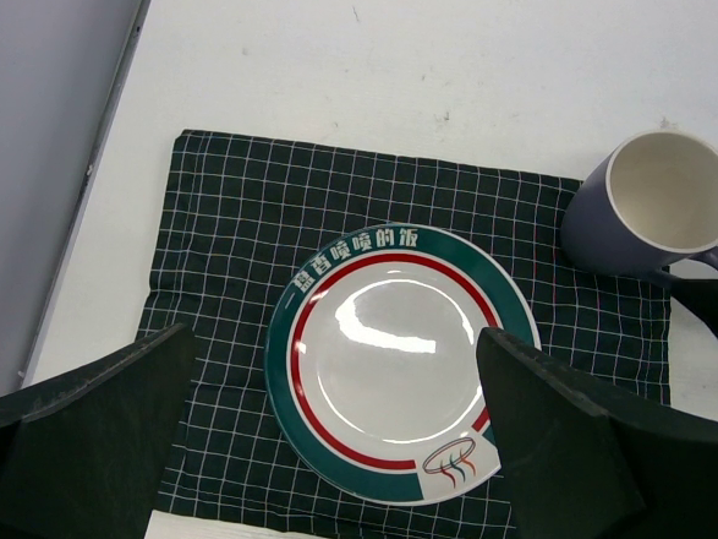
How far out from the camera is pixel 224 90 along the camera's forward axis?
1.361ft

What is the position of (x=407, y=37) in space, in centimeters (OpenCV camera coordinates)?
(4.3, -20.6, 42.9)

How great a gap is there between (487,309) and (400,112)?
0.598ft

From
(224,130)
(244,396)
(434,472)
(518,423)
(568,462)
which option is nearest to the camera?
(568,462)

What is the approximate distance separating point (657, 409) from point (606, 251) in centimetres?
26.4

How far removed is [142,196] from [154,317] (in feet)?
0.341

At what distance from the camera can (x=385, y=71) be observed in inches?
16.53

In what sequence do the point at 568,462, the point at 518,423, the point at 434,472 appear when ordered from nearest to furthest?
the point at 568,462, the point at 518,423, the point at 434,472

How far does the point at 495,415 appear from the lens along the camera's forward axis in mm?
128

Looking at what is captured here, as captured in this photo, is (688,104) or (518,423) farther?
(688,104)

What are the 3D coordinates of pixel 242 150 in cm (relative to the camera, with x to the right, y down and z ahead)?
(-9.4, -9.6, 38.6)

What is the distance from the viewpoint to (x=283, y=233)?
377mm

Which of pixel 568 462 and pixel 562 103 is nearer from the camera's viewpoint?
pixel 568 462

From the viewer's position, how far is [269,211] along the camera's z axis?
1.249 feet

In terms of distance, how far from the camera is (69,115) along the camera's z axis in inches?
16.44

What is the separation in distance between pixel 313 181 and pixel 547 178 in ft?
0.621

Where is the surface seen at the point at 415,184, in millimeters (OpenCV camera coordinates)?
(45, -68, 385)

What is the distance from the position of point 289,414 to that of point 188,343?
20.5 cm

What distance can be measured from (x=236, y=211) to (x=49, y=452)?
12.42 inches

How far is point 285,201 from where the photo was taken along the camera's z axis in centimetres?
38.1

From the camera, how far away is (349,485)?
1.043 feet

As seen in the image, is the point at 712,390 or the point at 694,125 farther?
the point at 694,125

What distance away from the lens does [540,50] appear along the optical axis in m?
0.427
